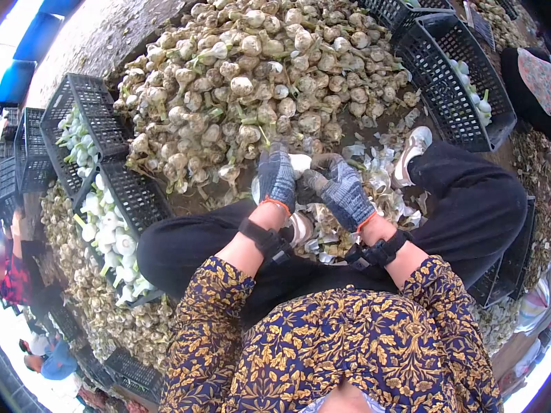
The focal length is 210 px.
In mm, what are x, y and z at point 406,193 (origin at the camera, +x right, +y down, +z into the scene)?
(455, -44, 632)

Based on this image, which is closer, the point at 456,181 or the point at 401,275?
the point at 401,275

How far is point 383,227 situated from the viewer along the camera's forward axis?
10.37 inches

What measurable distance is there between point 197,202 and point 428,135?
0.817 m

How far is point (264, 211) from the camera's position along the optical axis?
11.65 inches

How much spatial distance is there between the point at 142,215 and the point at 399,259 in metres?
0.658

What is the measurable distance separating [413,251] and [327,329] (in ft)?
0.542

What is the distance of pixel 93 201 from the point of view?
495 millimetres

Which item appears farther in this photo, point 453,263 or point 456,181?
point 456,181

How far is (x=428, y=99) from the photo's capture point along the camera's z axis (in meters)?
0.519

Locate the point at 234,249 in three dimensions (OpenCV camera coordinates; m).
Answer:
(-0.057, 0.061, 0.289)

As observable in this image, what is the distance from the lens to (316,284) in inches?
14.32

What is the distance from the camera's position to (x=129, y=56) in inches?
21.95

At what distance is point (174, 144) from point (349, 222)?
0.557 meters

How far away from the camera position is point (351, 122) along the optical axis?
23.17 inches

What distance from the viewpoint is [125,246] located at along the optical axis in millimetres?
496

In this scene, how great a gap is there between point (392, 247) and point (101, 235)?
0.752m

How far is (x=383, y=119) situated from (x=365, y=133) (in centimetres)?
8.9

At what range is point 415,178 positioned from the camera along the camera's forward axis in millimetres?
478

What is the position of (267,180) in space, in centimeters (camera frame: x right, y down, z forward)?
(-1.2, -3.7, 30.8)
